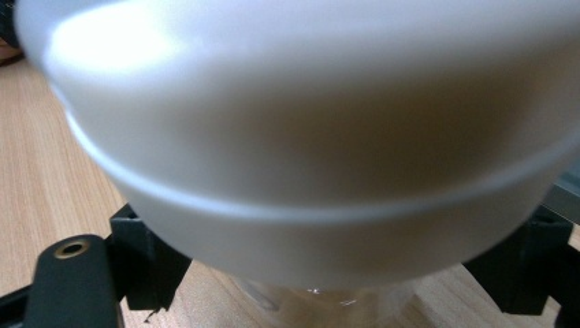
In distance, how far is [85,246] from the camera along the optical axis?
2.50 inches

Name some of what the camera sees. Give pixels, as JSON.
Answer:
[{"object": "white lid", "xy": [308, 137]}]

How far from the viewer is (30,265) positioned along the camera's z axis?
0.142 m

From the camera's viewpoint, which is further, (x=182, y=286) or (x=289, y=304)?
(x=182, y=286)

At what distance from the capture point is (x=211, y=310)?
119 mm

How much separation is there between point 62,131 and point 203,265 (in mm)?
158

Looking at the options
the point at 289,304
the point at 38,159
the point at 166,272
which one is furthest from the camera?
the point at 38,159

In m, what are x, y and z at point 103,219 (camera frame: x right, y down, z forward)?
(-0.098, 0.029, 0.155)

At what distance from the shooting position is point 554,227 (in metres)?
0.064

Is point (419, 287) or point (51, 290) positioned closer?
point (51, 290)

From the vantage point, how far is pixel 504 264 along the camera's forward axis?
70 mm

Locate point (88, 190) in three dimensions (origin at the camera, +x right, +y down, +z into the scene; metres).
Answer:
(-0.115, 0.015, 0.169)

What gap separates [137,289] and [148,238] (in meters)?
0.014

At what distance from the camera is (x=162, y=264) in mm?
72

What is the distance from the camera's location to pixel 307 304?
97mm

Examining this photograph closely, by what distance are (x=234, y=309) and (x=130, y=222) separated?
7.1 centimetres

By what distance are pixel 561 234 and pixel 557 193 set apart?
0.279 feet

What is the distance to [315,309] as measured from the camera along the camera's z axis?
0.096 meters
